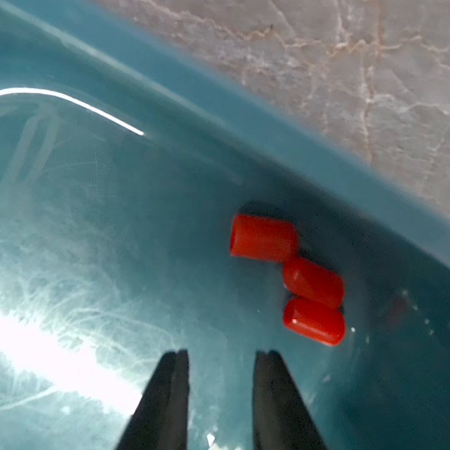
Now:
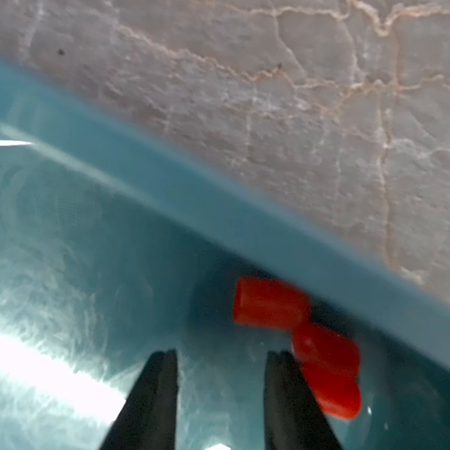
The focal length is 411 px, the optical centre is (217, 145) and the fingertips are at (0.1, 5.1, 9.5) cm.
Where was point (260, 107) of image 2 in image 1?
[253, 64]
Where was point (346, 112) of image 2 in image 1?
[331, 69]
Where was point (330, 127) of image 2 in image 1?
[318, 83]
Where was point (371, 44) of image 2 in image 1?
[355, 7]
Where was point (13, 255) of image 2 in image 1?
[36, 193]
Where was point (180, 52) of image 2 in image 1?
[181, 14]
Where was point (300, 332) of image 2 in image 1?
[290, 265]
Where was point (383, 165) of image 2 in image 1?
[366, 118]
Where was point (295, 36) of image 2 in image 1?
[285, 0]
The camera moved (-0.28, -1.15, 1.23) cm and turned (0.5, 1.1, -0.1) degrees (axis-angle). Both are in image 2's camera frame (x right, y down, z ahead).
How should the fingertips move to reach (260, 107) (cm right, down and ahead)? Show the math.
In image 1: (253, 64)
Lens distortion: small, but non-square pixels can throw off triangulation
Depth ≈ 10.5 cm
Right of the camera = (x - centre x) × depth / focal length = (260 - 217) × 10.5 / 411 = 1.1 cm
Down from the camera = (y - centre y) × depth / focal length = (107 - 145) × 10.5 / 411 = -1.0 cm
Offset = (right, down, depth) - fingertips = (1.1, -1.0, 10.5) - (0.1, 5.1, 9.5) = (1.0, -6.1, 1.0) cm
If I closed now, would that point be between the fingertips? no
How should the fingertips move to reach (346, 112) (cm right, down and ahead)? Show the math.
In image 1: (331, 69)
Lens distortion: small, but non-square pixels can throw off triangulation
Depth ≈ 10.8 cm
Right of the camera = (x - centre x) × depth / focal length = (346 - 217) × 10.8 / 411 = 3.4 cm
Down from the camera = (y - centre y) × depth / focal length = (112 - 145) × 10.8 / 411 = -0.9 cm
Offset = (right, down, depth) - fingertips = (3.4, -0.9, 10.8) - (0.1, 5.1, 9.5) = (3.3, -6.0, 1.3) cm
If I closed now, would that point be between the fingertips? no
